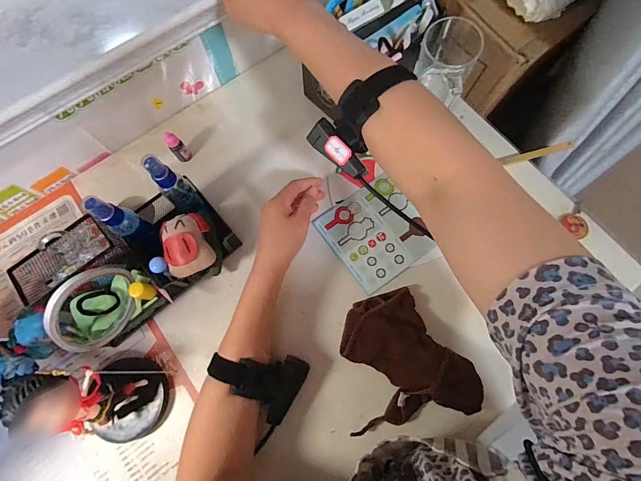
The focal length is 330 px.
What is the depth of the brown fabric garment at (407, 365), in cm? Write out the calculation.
Edge pixels: (350, 433), (481, 408)
True span ≈ 15.4 cm
Apparent span = √((481 - 350)² + (433 - 408)²) = 133 px
Depth = focal length · true span / apparent span = 330 · 15.4 / 133 = 38.2 cm
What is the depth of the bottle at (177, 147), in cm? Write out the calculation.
Edge pixels: (165, 132), (188, 161)
True span ≈ 5.2 cm
Apparent span = √((188 - 165)² + (161 - 132)²) = 37 px
Depth = focal length · true span / apparent span = 330 · 5.2 / 37 = 46.4 cm
